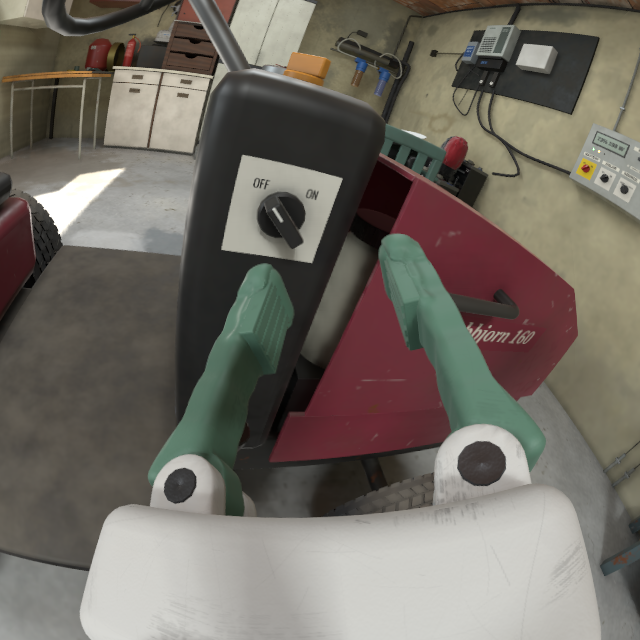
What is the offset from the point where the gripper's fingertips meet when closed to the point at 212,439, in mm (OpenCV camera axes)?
(-34, 48, -55)

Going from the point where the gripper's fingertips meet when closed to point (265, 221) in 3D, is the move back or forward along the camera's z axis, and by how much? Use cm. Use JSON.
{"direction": "forward", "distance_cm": 9.1}

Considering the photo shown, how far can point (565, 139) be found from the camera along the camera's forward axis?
143.7 centimetres

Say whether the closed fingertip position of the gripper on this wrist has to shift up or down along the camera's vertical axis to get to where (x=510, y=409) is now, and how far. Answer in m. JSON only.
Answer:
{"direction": "down", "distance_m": 0.035}

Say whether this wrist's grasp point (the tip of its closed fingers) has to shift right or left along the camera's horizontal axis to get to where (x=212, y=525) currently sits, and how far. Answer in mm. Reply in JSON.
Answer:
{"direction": "left", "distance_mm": 23}

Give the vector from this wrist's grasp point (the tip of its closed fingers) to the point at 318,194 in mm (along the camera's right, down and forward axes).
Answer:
(-7, -77, 96)

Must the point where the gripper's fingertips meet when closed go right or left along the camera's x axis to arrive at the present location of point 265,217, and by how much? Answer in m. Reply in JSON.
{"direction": "left", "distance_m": 0.045}

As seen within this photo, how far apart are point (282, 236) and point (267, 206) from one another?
2.4 cm

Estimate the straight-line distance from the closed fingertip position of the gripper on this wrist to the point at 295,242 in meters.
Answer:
0.10

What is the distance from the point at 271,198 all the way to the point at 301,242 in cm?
3.8

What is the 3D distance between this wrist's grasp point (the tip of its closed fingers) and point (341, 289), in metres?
0.26

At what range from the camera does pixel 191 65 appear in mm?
2281

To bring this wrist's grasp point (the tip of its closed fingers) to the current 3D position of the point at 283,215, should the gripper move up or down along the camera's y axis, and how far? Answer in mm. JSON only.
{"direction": "up", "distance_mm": 53}

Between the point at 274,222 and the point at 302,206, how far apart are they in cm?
3.0

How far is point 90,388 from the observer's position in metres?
0.43

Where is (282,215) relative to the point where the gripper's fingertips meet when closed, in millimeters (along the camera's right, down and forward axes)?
(-30, -53, 72)

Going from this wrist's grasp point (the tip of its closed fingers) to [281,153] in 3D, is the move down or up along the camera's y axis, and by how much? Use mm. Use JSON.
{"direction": "up", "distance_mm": 99}

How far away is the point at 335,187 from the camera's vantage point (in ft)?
0.75

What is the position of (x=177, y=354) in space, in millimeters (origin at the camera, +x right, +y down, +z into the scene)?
(-150, 36, 319)

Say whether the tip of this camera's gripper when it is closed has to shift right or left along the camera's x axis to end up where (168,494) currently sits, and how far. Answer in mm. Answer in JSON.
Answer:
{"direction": "left", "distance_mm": 40}
